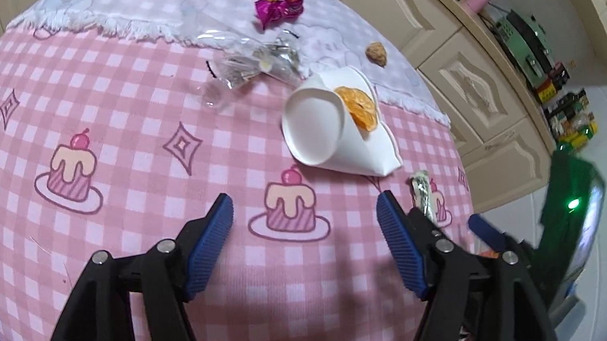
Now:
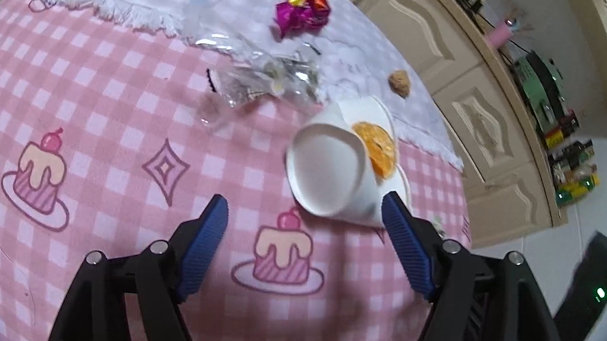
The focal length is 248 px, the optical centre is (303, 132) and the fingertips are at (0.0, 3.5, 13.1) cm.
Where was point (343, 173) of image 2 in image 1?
[328, 126]
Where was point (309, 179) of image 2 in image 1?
[302, 136]
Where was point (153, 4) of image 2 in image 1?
[149, 17]
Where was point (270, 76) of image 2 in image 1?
[258, 57]
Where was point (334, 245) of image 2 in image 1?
[335, 194]
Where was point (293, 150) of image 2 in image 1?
[286, 117]
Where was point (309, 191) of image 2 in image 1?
[303, 146]
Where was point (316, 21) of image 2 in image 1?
[292, 11]
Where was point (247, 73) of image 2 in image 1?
[239, 60]
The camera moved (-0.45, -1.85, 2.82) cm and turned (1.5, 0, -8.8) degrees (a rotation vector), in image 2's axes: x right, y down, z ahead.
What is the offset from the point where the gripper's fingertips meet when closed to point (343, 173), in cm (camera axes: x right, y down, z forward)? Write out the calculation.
In image 1: (328, 126)
Lens distortion: small
Corrected for the turn = (328, 126) rotated by (-1.5, 0, 8.8) degrees = (328, 136)
Parallax in y = 136 − 173 = -37 px
Pixels from centre = 136 − 132 = 4 px
Depth = (focal length × move down − pixels from centre × move ahead) / parallax = (248 × (-1.85) − 4 × 2.82) / (-37) = (-458.8 − 11.28) / (-37) = -470.08 / (-37) = 12.7 cm
Right of the camera = (x − centre x) × depth / focal length = (343 − 303) × 12.7 / 248 = 2.0 cm
Down from the camera = (y − centre y) × depth / focal length = (173 − 132) × 12.7 / 248 = 2.1 cm
From the fingertips = (right, down, depth) − fingertips = (2.0, 2.1, 12.7) − (0.0, 3.5, 13.1) = (2.0, -1.4, -0.4) cm
Between the fingers? maybe
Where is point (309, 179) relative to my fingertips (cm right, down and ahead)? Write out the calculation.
In image 1: (302, 136)
Lens distortion: small
Corrected for the turn = (302, 136) rotated by (-1.5, 0, 8.8) degrees = (301, 142)
Parallax in y = 142 − 179 = -37 px
Pixels from centre = 142 − 132 = 10 px
Depth = (focal length × move down − pixels from centre × move ahead) / parallax = (248 × (-1.85) − 10 × 2.82) / (-37) = (-458.8 − 28.2) / (-37) = -487 / (-37) = 13.2 cm
Right of the camera = (x − centre x) × depth / focal length = (309 − 303) × 13.2 / 248 = 0.3 cm
Down from the camera = (y − centre y) × depth / focal length = (179 − 132) × 13.2 / 248 = 2.5 cm
From the fingertips = (right, down, depth) − fingertips = (0.3, 2.5, 13.2) − (0.0, 3.5, 13.1) = (0.3, -1.0, 0.1) cm
Between the fingers? yes
